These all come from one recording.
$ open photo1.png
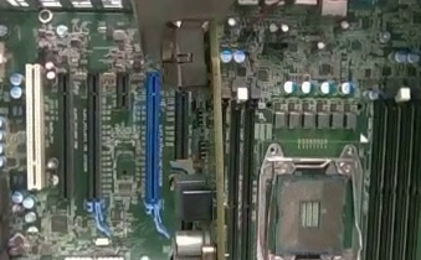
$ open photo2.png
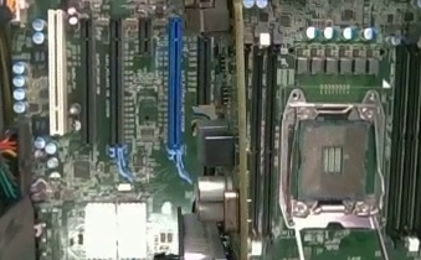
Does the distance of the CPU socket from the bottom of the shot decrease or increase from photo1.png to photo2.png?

Increase.

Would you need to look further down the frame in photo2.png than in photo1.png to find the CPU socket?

No.

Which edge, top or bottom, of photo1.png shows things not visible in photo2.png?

Top.

